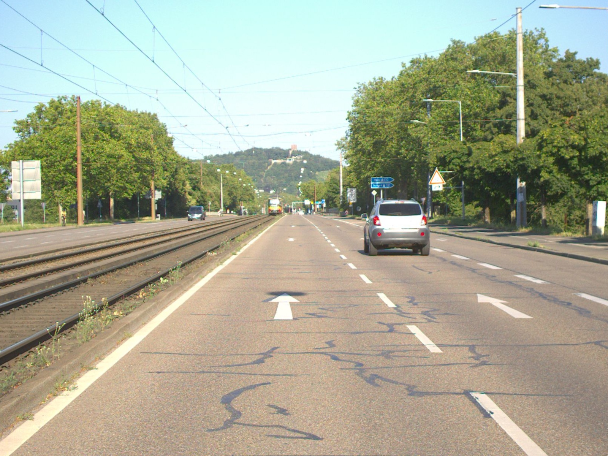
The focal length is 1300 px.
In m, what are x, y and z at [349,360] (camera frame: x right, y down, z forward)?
(0.44, 1.27, 12.60)

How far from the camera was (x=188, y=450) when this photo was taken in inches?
316

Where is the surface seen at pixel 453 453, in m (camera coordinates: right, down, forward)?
(0.91, 1.37, 7.97)

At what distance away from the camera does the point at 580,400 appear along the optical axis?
10.0m

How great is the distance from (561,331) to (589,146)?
3683cm

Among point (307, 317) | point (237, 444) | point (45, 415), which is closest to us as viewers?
point (237, 444)

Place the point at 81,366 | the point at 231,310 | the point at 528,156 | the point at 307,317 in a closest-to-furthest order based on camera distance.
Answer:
1. the point at 81,366
2. the point at 307,317
3. the point at 231,310
4. the point at 528,156

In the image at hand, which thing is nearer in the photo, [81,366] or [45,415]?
[45,415]

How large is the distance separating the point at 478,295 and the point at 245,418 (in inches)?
491

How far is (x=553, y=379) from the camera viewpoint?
36.8 ft

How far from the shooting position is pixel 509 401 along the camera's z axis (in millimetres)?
10042

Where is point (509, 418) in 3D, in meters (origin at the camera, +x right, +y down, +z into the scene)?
(1.47, 1.35, 9.27)

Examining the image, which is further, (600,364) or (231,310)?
(231,310)

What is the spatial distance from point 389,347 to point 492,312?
14.7ft

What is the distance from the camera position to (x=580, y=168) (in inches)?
2058

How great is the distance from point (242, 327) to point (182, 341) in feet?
5.14

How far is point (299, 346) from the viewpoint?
13.9 metres

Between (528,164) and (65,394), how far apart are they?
173 feet

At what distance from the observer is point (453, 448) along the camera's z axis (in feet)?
26.7

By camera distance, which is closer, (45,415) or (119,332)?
(45,415)

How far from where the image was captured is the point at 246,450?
8.02 metres

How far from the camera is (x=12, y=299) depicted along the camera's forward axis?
22154 millimetres

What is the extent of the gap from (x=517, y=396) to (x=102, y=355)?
4.28 m
